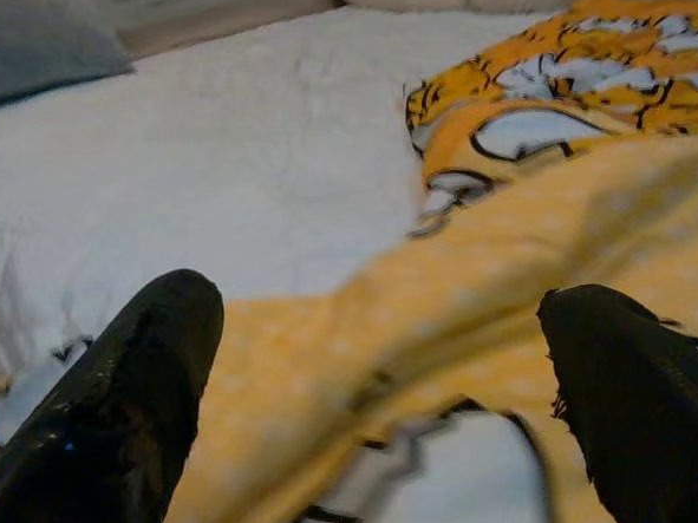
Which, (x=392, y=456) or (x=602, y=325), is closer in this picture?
(x=602, y=325)

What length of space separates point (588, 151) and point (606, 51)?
56.6cm

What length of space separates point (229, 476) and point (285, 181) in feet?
1.18

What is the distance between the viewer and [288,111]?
0.71 meters

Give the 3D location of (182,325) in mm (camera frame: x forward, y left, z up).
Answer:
(84, 29, -11)

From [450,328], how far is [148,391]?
195 millimetres

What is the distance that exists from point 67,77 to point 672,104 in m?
1.02

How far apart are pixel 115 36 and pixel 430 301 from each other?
1025mm

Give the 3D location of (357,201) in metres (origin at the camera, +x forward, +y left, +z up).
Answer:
(0.476, -0.008, 0.059)

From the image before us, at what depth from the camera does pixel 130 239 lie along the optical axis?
1.539 ft

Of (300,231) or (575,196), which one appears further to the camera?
(300,231)

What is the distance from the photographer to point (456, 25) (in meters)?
1.04

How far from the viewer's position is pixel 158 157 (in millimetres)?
623

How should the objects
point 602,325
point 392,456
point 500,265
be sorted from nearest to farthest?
1. point 602,325
2. point 392,456
3. point 500,265

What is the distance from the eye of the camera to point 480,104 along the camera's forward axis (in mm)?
463

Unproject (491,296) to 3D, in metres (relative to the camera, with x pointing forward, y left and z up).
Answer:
(0.253, -0.075, -0.019)

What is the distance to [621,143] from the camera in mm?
308

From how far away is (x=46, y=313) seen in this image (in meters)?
0.42

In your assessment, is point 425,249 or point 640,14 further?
point 640,14

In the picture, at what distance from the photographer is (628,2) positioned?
3.205 ft

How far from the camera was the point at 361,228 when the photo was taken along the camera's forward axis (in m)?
0.43

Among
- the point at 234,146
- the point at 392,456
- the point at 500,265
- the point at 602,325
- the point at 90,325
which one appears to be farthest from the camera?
the point at 234,146

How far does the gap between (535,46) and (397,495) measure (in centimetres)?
83.0
